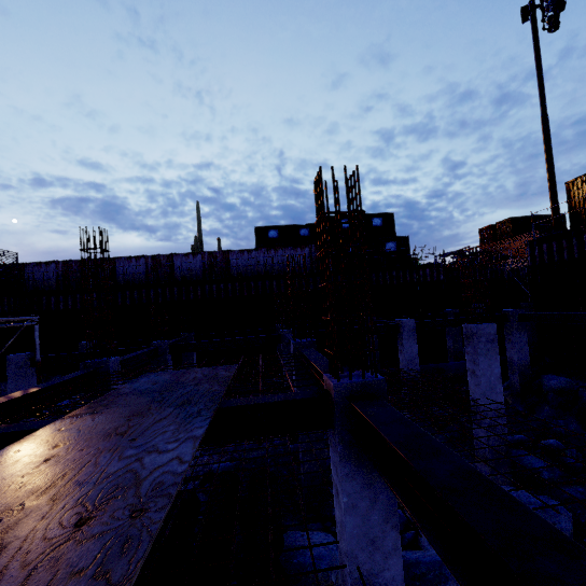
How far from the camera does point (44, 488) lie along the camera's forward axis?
2.16 meters

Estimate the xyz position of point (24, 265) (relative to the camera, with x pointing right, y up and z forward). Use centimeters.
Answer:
(-1865, 189, 2445)

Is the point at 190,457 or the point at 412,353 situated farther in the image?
the point at 412,353

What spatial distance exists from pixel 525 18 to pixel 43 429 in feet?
78.1

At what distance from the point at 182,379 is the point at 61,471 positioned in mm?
3055

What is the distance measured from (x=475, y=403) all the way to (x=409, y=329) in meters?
4.99

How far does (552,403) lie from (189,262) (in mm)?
20883

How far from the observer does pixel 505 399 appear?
54.3 feet

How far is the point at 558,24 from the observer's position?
16.7 meters

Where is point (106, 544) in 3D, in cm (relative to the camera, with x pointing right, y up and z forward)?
(-83, -112, 156)

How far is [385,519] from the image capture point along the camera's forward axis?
12.4 ft

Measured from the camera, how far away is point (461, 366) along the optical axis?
16.4m

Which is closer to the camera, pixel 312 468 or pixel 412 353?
pixel 312 468

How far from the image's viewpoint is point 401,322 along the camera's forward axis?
14.2 metres

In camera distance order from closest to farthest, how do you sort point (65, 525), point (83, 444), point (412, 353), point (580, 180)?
1. point (65, 525)
2. point (83, 444)
3. point (412, 353)
4. point (580, 180)

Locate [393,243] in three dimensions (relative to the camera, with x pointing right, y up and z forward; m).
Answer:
(7.97, 3.85, 26.99)

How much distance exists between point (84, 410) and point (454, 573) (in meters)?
3.94

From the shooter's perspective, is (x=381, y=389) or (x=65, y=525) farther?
(x=381, y=389)

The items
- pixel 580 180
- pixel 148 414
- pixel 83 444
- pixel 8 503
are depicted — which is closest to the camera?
pixel 8 503

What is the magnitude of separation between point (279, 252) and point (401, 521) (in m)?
20.8

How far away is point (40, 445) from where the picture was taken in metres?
2.96

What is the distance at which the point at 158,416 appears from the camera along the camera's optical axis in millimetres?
3516

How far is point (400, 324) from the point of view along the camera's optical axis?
1434cm
